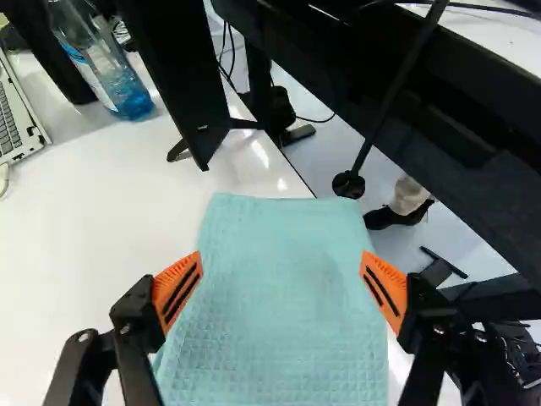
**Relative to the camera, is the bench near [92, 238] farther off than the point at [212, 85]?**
Yep

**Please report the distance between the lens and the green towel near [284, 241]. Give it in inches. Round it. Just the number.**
9

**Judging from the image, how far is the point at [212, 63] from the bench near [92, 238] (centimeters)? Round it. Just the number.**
24

